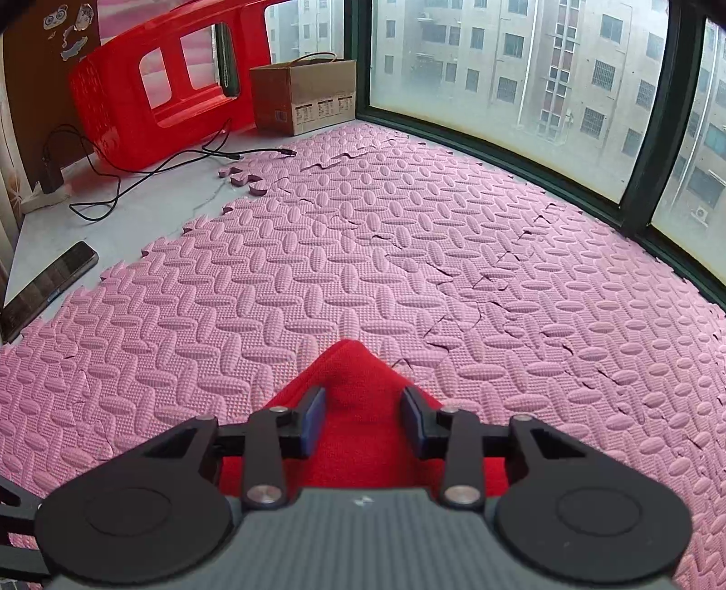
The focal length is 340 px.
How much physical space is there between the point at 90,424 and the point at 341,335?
199 mm

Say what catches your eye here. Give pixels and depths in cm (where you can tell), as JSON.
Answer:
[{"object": "red plastic stool", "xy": [122, 113], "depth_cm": 40.3}, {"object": "garment", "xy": [359, 400]}, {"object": "phone", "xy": [46, 286]}, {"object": "cardboard box", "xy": [304, 95], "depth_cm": 53.2}]

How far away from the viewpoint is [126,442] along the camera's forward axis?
0.165 metres

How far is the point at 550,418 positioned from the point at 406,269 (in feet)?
0.557

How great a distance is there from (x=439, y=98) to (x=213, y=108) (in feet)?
1.485

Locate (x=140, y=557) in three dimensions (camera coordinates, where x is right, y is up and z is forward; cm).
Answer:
(-3.6, -3.9, 3.4)

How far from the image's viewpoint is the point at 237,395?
7.85 inches

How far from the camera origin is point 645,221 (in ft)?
1.172

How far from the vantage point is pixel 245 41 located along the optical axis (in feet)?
1.608

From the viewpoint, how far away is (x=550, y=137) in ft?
1.425

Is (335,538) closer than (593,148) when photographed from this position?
Yes

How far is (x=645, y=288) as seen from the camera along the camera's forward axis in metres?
0.286

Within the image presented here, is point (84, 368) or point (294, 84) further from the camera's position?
point (294, 84)

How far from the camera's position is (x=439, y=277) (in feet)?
0.925

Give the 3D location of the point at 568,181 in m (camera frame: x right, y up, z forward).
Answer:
(0.336, 0.217, 0.445)

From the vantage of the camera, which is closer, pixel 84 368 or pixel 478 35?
pixel 84 368

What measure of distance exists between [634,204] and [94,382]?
65.8 cm

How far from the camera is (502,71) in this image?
420mm
